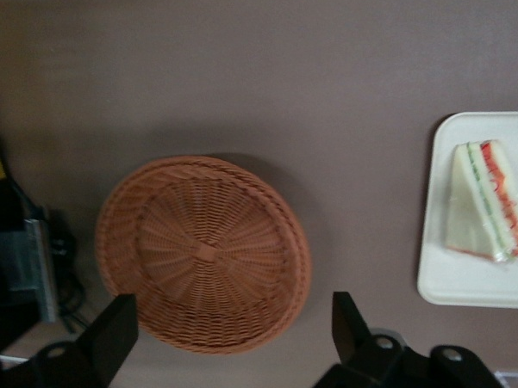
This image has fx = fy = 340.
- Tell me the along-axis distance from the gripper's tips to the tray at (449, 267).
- About 0.281 metres.
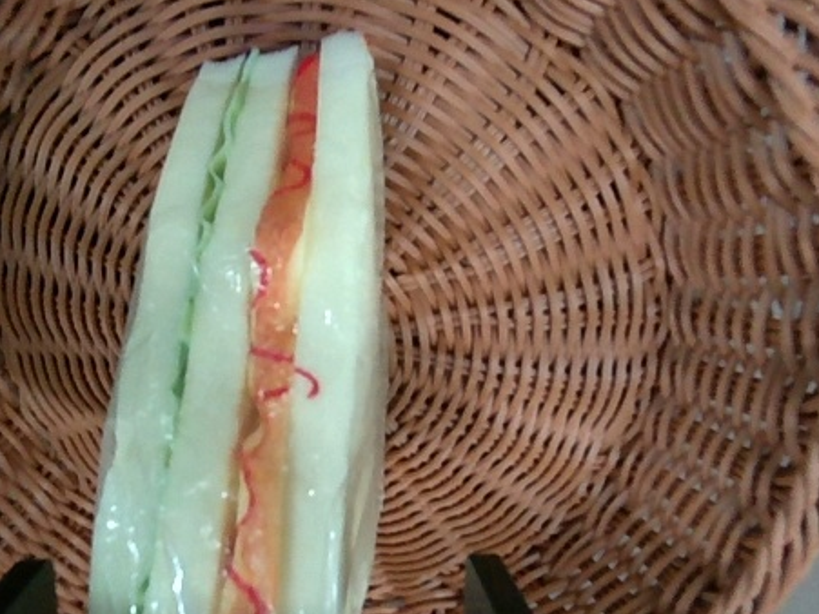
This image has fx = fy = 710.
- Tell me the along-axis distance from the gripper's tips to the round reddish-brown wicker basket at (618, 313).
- About 0.047 metres.
